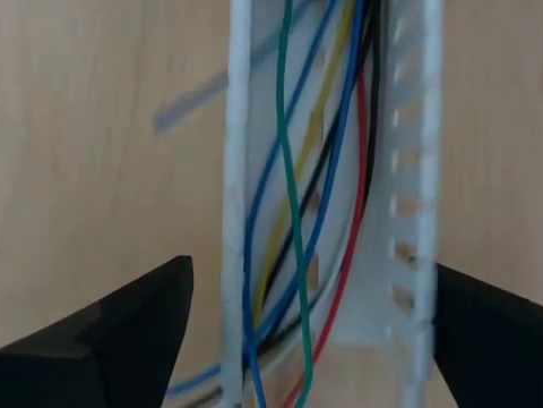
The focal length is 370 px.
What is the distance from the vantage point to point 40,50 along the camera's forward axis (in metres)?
0.14

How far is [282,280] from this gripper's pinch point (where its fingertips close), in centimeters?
2.7

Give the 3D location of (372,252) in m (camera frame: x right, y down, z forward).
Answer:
(0.037, 0.018, 0.134)

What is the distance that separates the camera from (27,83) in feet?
0.44

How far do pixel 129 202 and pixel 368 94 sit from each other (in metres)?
0.10

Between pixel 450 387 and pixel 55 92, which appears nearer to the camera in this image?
pixel 450 387

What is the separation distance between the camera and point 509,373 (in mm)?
67

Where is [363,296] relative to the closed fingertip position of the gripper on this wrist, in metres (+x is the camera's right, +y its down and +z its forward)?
(0.025, 0.014, 0.025)

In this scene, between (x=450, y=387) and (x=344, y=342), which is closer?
(x=450, y=387)

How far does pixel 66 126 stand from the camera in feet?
0.44

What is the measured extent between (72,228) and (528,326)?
5.51 inches

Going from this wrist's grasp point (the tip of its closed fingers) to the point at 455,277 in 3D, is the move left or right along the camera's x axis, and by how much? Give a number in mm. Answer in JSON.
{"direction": "right", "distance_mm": 36}

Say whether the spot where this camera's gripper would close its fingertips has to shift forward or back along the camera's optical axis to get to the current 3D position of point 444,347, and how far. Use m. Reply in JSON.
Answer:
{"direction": "back", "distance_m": 0.022}

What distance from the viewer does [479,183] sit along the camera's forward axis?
13.4 cm

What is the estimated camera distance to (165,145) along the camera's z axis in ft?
0.44

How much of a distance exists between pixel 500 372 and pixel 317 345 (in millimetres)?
74

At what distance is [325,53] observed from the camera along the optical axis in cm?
13.5

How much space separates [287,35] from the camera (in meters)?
0.14

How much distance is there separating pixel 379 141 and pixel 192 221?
0.07m

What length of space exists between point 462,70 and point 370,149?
0.04 meters

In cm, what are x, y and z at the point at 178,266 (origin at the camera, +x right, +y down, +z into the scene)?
(-2.5, 1.7, 9.6)

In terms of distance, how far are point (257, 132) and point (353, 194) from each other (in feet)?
0.14

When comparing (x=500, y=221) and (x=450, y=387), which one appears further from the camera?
(x=500, y=221)

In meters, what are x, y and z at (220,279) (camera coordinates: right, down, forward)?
(-0.019, 0.028, 0.135)

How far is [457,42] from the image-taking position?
134mm
